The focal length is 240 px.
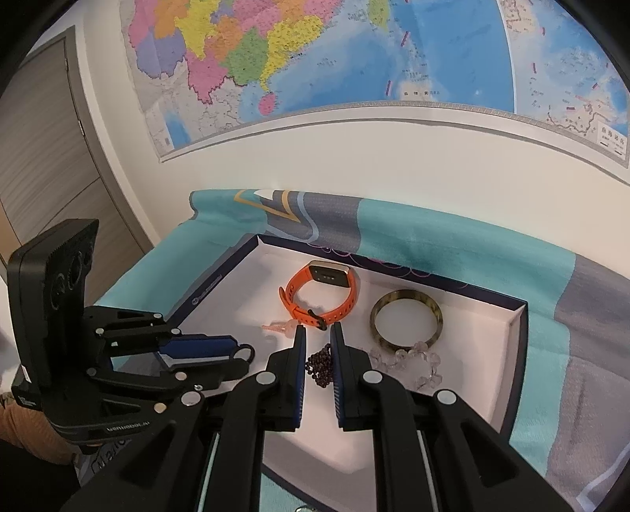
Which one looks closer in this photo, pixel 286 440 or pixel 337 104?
pixel 286 440

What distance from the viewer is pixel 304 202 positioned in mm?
312

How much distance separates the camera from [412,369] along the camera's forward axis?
156 millimetres

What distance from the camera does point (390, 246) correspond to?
266 mm

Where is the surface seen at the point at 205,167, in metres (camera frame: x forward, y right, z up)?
(0.435, -0.232, 0.219)

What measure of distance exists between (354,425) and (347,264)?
17.6cm

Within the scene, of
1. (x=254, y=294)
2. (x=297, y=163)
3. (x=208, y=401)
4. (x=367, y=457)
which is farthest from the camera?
(x=297, y=163)

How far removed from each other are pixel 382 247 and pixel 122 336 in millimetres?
274

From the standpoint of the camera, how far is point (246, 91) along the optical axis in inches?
9.91

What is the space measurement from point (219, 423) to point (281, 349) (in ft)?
0.45

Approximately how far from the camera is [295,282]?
0.24 metres

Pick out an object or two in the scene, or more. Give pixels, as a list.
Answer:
- dark purple bead bracelet [320, 368]
- clear bead bracelet [414, 364]
- tortoiseshell bangle [406, 319]

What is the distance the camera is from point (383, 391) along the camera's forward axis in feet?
0.23

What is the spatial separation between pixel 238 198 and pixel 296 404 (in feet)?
1.27

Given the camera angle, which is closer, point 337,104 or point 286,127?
point 337,104

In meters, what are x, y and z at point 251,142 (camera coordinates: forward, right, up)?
(0.318, -0.099, 0.196)

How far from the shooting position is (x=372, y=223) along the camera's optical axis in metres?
0.27

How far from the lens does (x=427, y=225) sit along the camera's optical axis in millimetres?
227
